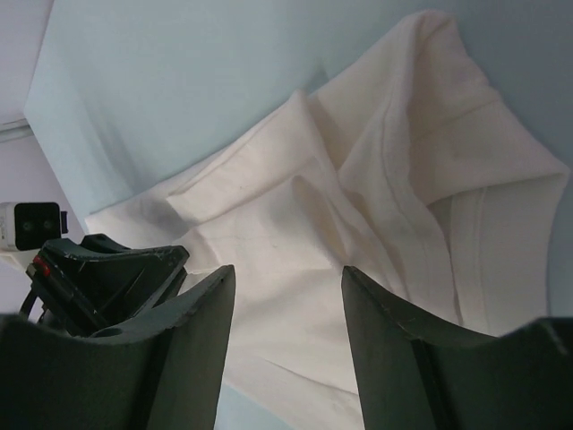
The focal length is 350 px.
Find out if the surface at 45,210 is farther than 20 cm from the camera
Yes
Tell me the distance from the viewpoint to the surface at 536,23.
As far as I can tell, the surface at 536,23 is 9.2 cm from the camera.
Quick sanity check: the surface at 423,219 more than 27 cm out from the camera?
No
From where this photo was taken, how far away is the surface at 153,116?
The camera depth at the surface at 153,116 is 27.3 cm.
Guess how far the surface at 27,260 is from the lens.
From the viewpoint of this photo, the surface at 27,260 is 30.8 cm away.
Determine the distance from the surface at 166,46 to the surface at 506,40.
The real-world distance between the surface at 166,46 and the surface at 506,40 is approximately 19.6 cm.
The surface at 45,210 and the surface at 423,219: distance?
Straight-line distance, the surface at 45,210 to the surface at 423,219: 33.6 cm.
